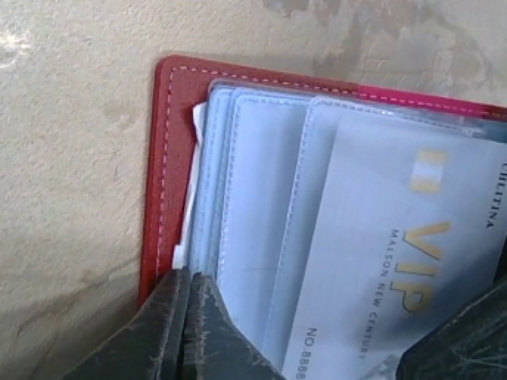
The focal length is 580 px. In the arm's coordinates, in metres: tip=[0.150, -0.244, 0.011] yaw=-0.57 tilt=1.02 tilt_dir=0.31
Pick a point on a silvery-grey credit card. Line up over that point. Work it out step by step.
Silvery-grey credit card: pixel (403, 261)
Going straight down, the gripper lands at: (171, 281)
Gap right in the image ≈ 0.045 m
Gap up in the image ≈ 0.005 m
Image right, in the arm's axes = (cos(yaw), sin(yaw)) = (cos(-0.57), sin(-0.57)) = (0.842, -0.540)
Image up, in the arm's axes = (-sin(yaw), cos(yaw)) = (0.540, 0.842)
Move = gap right * image right + gap up * image up = 0.045 * (0.842, -0.540) + 0.005 * (0.540, 0.842) = (0.041, -0.020) m
Goal = tip + move = (0.150, -0.244) + (0.041, -0.020) = (0.191, -0.264) m
Length of the move = sqrt(0.041^2 + (-0.020)^2) = 0.046 m
Lined up before moving (within 0.02 m)? 0.046 >= 0.02, so no
